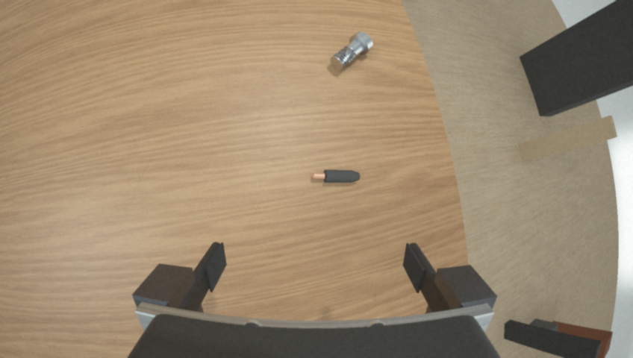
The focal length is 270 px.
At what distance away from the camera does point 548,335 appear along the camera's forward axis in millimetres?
920

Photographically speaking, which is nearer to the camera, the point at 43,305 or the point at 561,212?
the point at 43,305

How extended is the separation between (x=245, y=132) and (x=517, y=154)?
1.832m

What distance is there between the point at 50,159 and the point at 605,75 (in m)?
2.409

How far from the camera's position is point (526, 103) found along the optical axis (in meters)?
1.578

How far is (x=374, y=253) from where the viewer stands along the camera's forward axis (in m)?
0.249

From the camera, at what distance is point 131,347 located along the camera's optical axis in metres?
0.176

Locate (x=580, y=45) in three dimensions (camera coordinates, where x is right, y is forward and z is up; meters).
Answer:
(1.840, 1.103, 0.935)

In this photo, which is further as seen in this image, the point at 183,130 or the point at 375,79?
the point at 375,79

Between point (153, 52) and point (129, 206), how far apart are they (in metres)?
0.152

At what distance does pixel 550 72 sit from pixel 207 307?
94.61 inches

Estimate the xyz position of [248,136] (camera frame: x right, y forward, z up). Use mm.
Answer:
(-59, 234, 37)

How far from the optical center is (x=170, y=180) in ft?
0.692

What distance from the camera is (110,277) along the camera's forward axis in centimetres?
18.3

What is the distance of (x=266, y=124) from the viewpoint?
24.0cm

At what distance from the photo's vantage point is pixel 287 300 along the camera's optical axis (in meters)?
0.222

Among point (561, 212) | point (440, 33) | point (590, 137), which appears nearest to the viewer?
point (590, 137)
